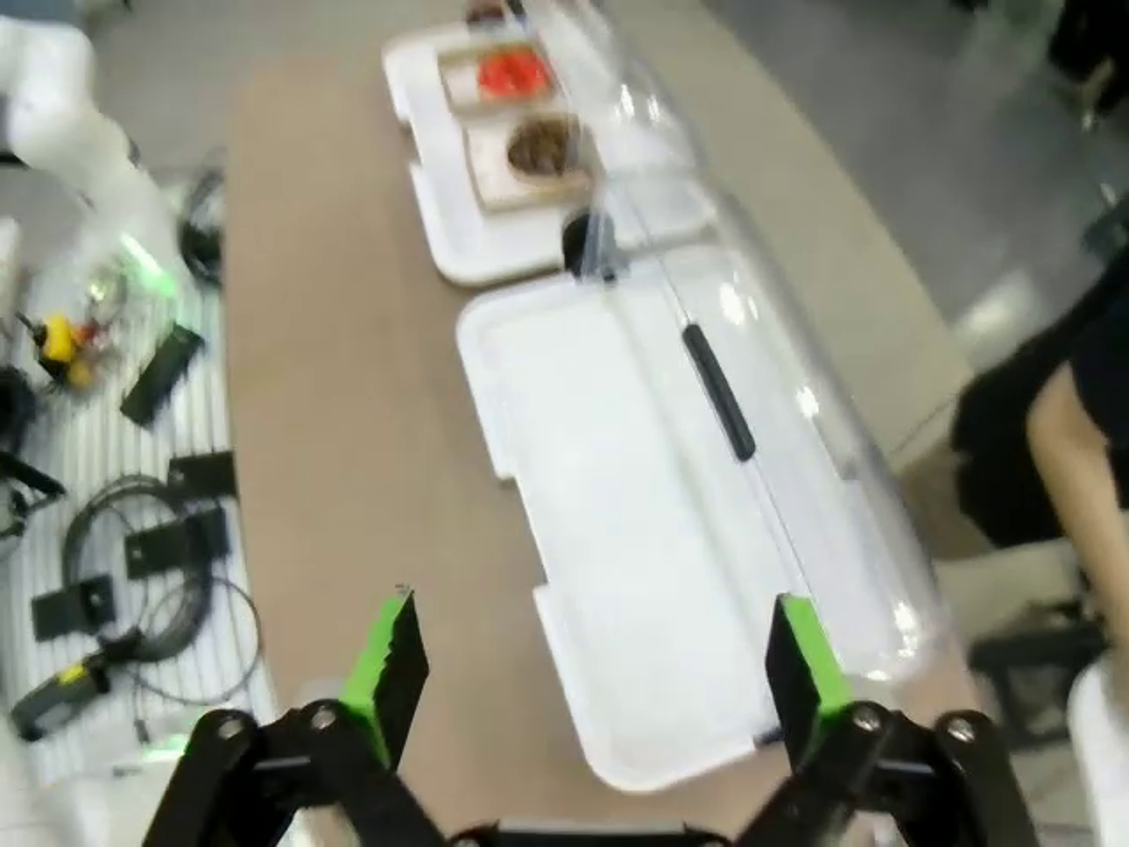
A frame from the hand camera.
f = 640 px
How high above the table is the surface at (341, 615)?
It's 0.0 centimetres up.

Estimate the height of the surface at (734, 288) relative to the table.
Its height is 17.3 centimetres.

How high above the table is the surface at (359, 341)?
Its height is 0.0 centimetres.

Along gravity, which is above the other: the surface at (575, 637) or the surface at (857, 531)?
It's the surface at (857, 531).

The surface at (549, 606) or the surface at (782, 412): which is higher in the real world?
It's the surface at (782, 412).

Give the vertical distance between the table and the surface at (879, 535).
Its height is 17.2 centimetres.

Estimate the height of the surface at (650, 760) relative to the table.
Its height is 2.0 centimetres.

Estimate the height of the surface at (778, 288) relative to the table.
Its height is 15.6 centimetres.

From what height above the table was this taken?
The camera is at 53.2 centimetres.

